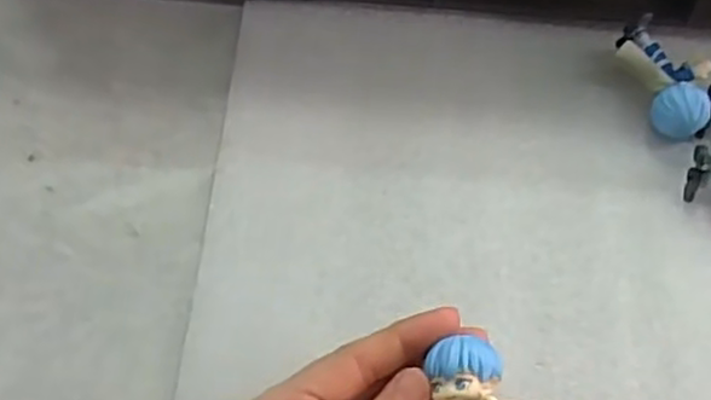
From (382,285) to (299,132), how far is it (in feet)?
0.29

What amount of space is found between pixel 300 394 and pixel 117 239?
0.13 meters

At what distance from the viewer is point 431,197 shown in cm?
39.0

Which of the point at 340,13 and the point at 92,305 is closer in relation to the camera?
the point at 92,305

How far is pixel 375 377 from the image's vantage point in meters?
0.30

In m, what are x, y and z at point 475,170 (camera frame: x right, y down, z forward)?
(0.057, -0.014, 0.401)

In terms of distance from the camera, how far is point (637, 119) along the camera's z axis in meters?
0.42

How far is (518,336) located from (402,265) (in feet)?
0.19

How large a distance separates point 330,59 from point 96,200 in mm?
132

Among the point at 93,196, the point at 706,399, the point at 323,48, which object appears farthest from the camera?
the point at 323,48

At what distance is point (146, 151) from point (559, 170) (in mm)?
197

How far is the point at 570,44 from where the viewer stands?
451mm

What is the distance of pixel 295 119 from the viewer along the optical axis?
409mm

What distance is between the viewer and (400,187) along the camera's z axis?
15.45 inches

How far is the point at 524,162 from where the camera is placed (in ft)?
1.33

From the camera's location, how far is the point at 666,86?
1.325 ft

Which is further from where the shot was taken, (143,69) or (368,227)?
(143,69)

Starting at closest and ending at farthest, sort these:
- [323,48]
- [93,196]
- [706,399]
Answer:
1. [706,399]
2. [93,196]
3. [323,48]

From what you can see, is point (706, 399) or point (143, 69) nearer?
point (706, 399)

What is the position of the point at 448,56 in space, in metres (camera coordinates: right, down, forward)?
(0.048, -0.074, 0.434)

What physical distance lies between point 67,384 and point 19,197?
0.305ft

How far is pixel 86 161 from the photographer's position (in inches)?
15.82

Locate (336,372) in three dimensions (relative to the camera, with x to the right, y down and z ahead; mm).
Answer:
(-6, 60, 295)
